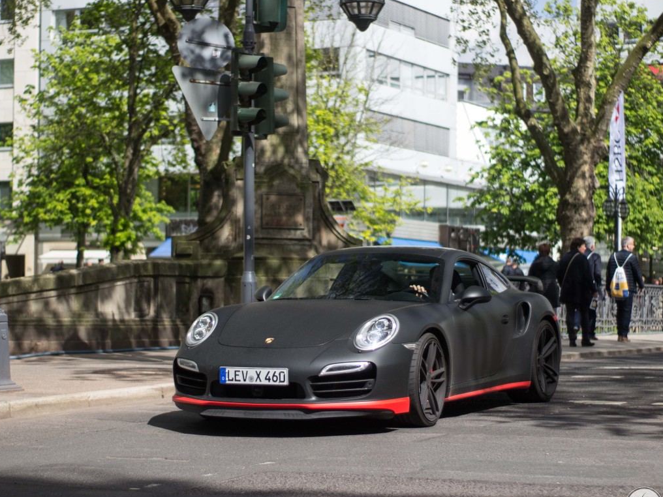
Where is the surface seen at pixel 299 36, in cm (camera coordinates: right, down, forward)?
(-49, -326, 1816)

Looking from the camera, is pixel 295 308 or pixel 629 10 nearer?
pixel 295 308

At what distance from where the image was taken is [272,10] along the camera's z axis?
12.2 metres

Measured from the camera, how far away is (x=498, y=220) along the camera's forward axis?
50934mm

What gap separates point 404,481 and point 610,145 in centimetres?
2166

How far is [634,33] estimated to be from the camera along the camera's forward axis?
161ft

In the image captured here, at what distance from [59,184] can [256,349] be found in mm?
40009

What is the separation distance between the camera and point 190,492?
5846 millimetres

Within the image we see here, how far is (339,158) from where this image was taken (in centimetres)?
4462

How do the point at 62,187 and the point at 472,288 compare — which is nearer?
the point at 472,288

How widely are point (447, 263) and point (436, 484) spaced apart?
3.60 m

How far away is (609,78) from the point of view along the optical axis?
155ft

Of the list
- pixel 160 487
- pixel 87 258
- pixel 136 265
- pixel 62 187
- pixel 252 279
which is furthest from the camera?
pixel 87 258

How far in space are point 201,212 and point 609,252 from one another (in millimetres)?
38360

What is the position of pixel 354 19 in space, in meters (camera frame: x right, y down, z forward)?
(0.30, -3.10, 15.97)

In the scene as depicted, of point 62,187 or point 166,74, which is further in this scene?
point 62,187

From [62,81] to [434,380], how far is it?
3751 cm

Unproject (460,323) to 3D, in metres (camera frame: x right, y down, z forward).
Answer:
(0.98, 0.57, 8.98)

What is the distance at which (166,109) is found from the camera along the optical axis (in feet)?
99.0

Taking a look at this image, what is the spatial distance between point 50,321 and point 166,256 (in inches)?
1458

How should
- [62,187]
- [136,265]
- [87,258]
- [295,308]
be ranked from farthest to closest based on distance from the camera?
[87,258]
[62,187]
[136,265]
[295,308]

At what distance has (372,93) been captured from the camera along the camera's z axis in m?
54.5

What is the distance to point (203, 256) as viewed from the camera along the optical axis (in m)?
18.2
